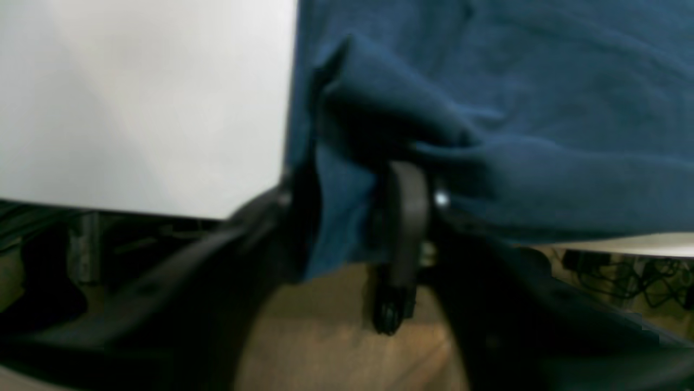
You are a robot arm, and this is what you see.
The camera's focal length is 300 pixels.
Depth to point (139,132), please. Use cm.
10.5 cm
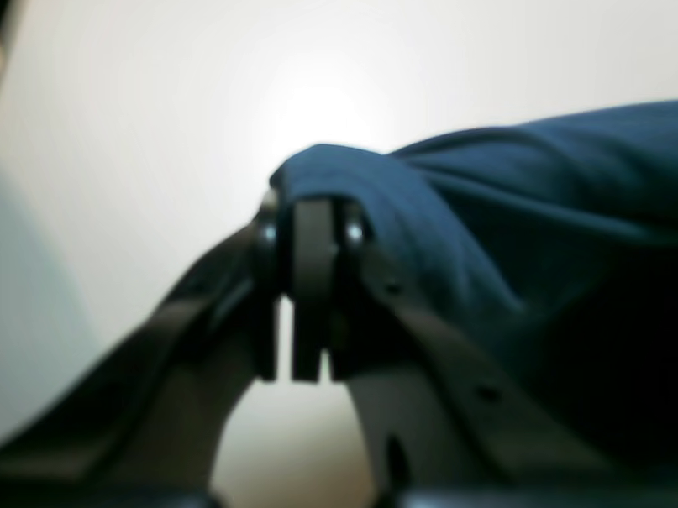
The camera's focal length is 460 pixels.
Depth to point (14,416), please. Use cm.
24.1 cm
